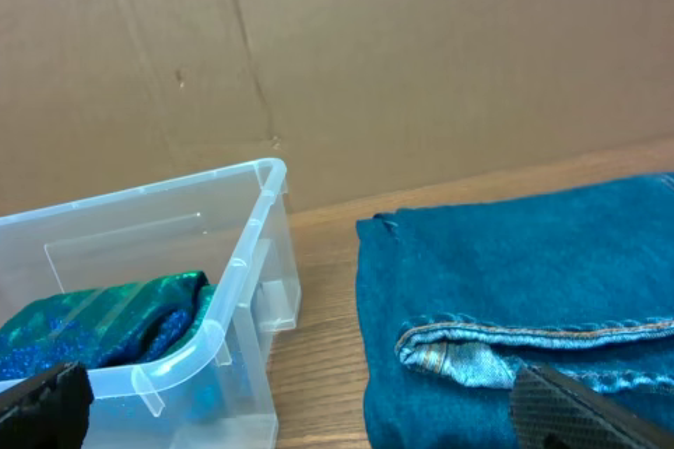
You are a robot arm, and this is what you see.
The garment at [585, 280] sits 28.0 cm from the gripper's fingertips.
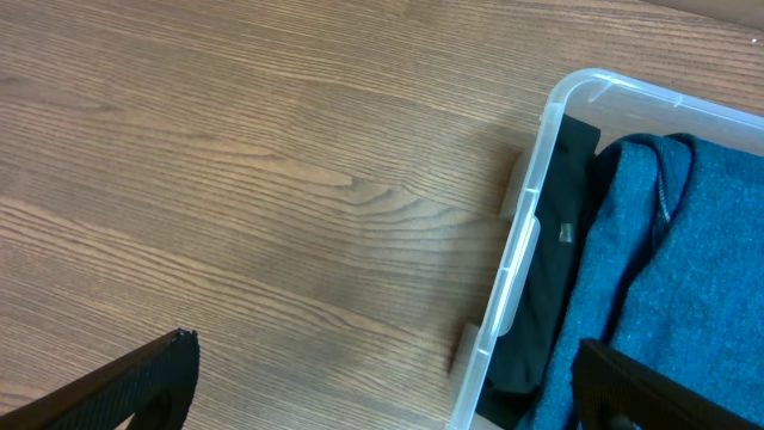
The garment at [523, 345] sits 18.8 cm from the gripper's fingertips.
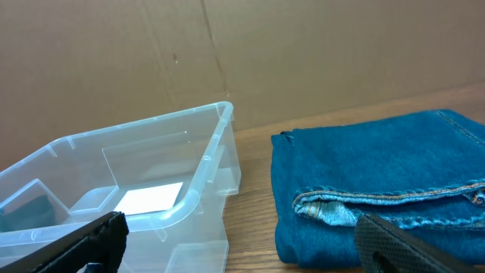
The garment at [395, 167] sits 28.0 cm from the gripper's fingertips.
